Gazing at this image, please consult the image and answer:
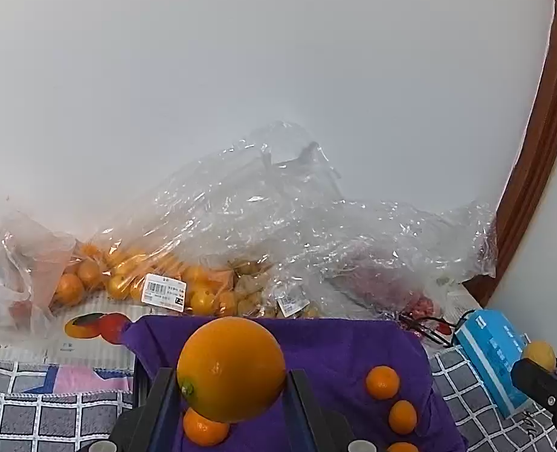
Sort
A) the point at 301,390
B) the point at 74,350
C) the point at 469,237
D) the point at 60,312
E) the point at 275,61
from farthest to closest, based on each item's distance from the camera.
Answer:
the point at 469,237 > the point at 275,61 > the point at 60,312 > the point at 74,350 > the point at 301,390

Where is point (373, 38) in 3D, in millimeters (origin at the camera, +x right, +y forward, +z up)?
(134, 451, 259)

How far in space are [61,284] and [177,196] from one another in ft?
0.579

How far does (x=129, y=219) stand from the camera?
0.428 meters

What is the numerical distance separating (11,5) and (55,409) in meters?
0.457

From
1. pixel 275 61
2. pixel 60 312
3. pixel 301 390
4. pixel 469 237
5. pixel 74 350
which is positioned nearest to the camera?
pixel 301 390

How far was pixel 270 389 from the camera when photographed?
0.341 ft

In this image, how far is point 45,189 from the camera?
42.2 centimetres

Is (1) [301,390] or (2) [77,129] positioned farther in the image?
(2) [77,129]

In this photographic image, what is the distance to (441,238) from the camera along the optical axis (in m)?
0.400

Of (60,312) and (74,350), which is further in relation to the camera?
(60,312)

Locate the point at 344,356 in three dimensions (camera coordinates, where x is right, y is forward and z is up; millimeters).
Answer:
(82, 420, -152)

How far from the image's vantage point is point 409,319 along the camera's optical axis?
0.500 metres

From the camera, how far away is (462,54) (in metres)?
0.493

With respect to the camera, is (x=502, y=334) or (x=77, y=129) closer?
(x=77, y=129)

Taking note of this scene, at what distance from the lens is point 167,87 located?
1.360 feet

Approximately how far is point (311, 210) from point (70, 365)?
0.329m

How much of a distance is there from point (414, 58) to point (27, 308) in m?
0.591

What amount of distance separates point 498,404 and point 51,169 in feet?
2.205

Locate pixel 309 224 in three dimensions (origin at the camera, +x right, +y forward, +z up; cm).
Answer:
(3.8, 45.5, 0.2)

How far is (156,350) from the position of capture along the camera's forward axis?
0.346 metres

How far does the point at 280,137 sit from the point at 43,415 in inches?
16.92

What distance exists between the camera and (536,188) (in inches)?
23.79
